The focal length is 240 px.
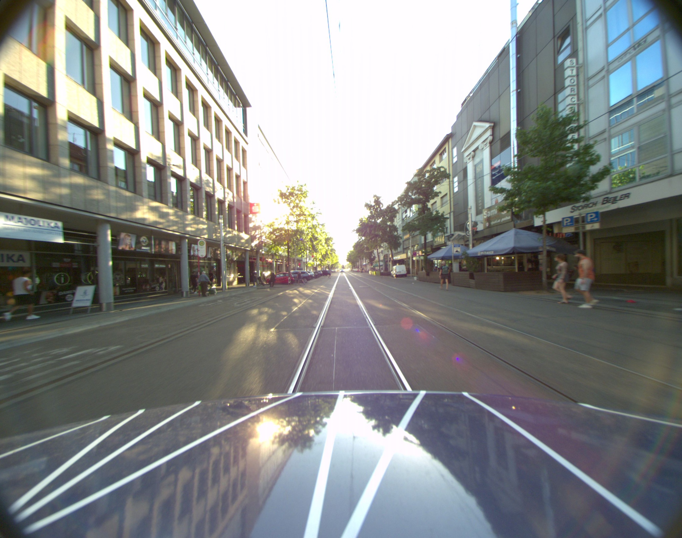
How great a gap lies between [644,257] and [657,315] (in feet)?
33.0

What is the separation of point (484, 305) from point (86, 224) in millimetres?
16758

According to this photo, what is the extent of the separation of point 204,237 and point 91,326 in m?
10.3

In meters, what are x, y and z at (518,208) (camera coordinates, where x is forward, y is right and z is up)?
(10.63, 7.81, 2.80)

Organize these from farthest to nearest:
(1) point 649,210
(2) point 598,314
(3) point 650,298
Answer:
(1) point 649,210 > (3) point 650,298 > (2) point 598,314

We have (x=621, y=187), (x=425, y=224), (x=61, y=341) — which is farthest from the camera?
(x=425, y=224)

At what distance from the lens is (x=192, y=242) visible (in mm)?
17125

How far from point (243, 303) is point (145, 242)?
5777mm

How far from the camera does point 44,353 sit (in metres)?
5.44

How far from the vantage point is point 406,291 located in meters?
15.9

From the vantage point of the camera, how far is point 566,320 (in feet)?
21.5

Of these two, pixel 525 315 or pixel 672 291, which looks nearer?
pixel 525 315

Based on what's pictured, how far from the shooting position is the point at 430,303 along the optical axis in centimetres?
1086

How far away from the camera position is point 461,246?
69.1 feet

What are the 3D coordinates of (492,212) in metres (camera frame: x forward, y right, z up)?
(16.90, 10.61, 4.18)

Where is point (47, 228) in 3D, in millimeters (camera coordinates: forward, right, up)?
(8166, -10058, 1474)

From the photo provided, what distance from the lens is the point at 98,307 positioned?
10.2 meters

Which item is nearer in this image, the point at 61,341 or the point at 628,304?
the point at 61,341

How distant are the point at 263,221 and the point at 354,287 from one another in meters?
15.7

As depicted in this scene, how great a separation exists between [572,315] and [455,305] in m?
3.59

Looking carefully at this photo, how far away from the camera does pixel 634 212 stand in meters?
9.89

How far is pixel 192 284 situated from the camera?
1743cm

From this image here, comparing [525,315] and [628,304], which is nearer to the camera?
[525,315]
